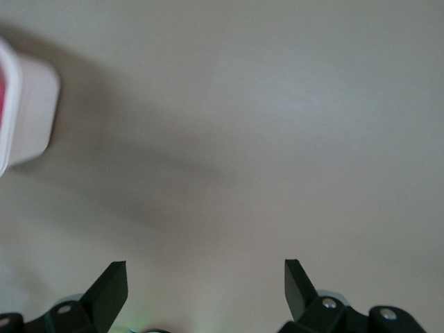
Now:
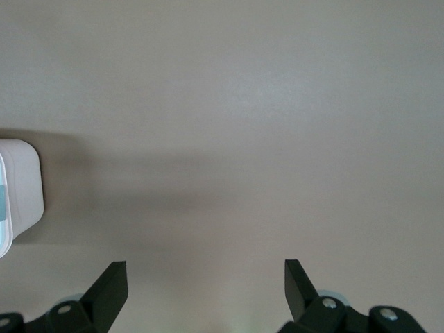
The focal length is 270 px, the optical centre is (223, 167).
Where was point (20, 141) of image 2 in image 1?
[46, 63]
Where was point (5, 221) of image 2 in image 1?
[4, 147]
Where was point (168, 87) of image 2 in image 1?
[222, 60]
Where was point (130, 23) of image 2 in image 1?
out of view
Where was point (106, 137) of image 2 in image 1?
[137, 91]
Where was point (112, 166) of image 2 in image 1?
[133, 124]
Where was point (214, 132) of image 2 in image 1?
[253, 125]
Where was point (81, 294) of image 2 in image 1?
[59, 242]
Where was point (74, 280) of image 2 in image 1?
[56, 226]
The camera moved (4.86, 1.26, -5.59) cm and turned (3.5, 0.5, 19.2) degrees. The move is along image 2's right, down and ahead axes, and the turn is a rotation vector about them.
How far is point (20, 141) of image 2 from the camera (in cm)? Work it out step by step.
In image 1: (46, 63)
Lens distortion: small
Without the rotation = (46, 63) rotated by (-3.5, -0.5, -19.2) degrees = (24, 144)
Parallax in x = 24 − 20 = 4 px, too small to triangulate
Estimated depth ≈ 53.7 cm
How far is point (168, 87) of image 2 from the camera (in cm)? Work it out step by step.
In image 1: (222, 60)
Lens distortion: small
Without the rotation = (222, 60) rotated by (-3.5, -0.5, -19.2) degrees = (188, 85)
Parallax in x = 188 − 168 = 20 px
Pixels from centre = 188 − 223 = -35 px
Depth = (focal length × move right − pixels from centre × move ahead) ÷ parallax = (270 × 4.86 − (-35) × (-5.59)) ÷ 20 = (1312.2 − 195.65) ÷ 20 = 1116.55 ÷ 20 = 55.8 cm
